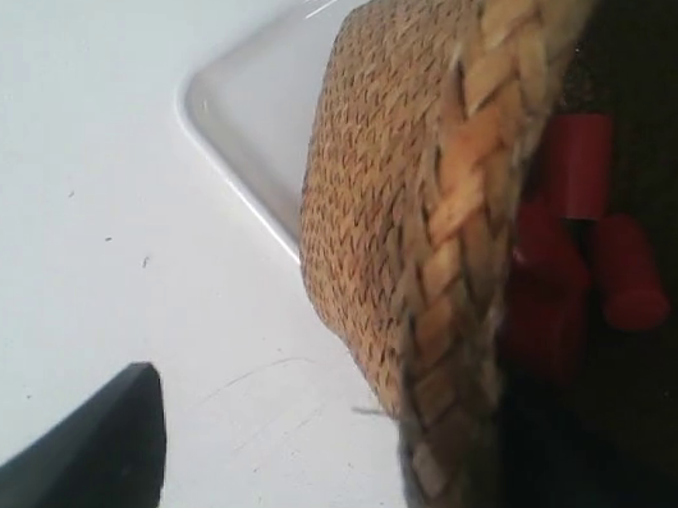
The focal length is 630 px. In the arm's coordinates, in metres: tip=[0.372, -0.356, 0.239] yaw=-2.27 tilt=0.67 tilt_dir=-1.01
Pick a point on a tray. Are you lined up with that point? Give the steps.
Tray: at (246, 111)
Where the gripper would land, going straight down: (211, 413)
Error right in the image: about 0.013 m
Error up in the image: about 0.170 m
Image right, in the arm's axes = (cos(yaw), sin(yaw)) = (cos(-2.27), sin(-2.27)) = (-0.644, -0.765)
Image up, in the arm's axes = (-sin(yaw), cos(yaw)) = (0.765, -0.644)
Move = error right * image right + error up * image up = 0.013 * (-0.644, -0.765) + 0.170 * (0.765, -0.644) = (0.122, -0.119) m
Goal = tip + move = (0.372, -0.356) + (0.122, -0.119) = (0.494, -0.475) m
Distance to move = sqrt(0.122^2 + (-0.119)^2) = 0.170 m
Lined up (within 0.02 m)? 0.170 >= 0.02, so no
